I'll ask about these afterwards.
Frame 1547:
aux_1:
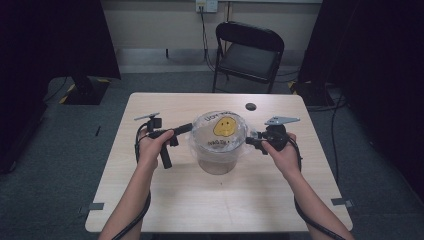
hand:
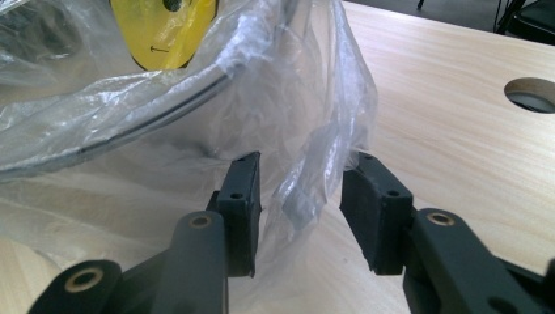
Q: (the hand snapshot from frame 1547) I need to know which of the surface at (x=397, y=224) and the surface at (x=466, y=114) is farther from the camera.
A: surface at (x=466, y=114)
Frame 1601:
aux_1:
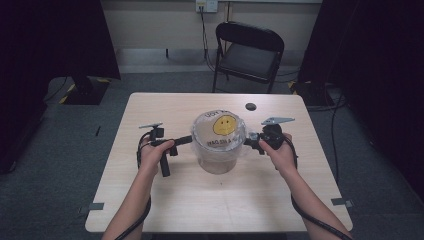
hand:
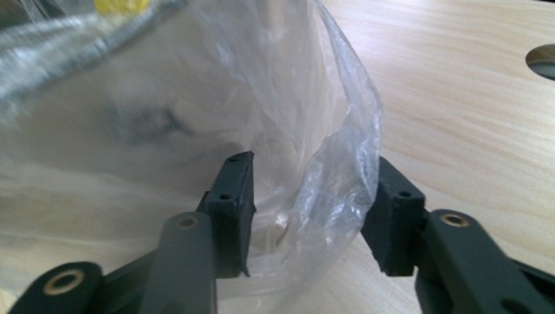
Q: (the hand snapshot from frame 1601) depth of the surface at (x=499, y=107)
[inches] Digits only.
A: 8.4
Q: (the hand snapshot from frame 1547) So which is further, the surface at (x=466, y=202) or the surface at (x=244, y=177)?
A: surface at (x=466, y=202)
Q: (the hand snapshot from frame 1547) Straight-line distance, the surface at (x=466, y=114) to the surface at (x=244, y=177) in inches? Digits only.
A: 10.2
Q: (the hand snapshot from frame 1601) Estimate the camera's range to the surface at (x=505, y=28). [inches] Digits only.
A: 10.4
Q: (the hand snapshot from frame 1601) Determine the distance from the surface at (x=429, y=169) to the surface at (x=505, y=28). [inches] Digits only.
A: 7.2
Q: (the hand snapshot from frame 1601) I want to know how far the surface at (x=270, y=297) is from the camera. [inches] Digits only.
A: 6.6
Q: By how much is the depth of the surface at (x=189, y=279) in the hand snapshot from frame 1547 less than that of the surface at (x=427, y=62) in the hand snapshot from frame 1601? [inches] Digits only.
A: 8.2
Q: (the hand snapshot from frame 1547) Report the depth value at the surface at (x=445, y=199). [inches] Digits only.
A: 8.3
